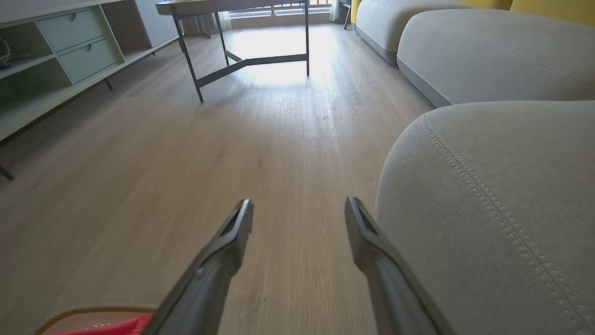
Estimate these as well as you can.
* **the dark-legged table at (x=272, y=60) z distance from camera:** 1398 mm.
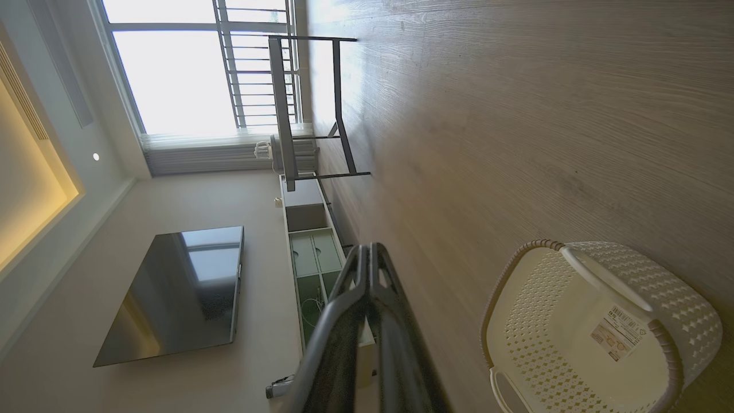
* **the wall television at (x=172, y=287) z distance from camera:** 1851 mm.
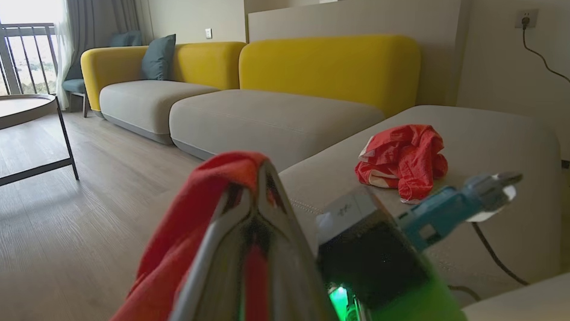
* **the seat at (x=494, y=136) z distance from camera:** 887 mm.
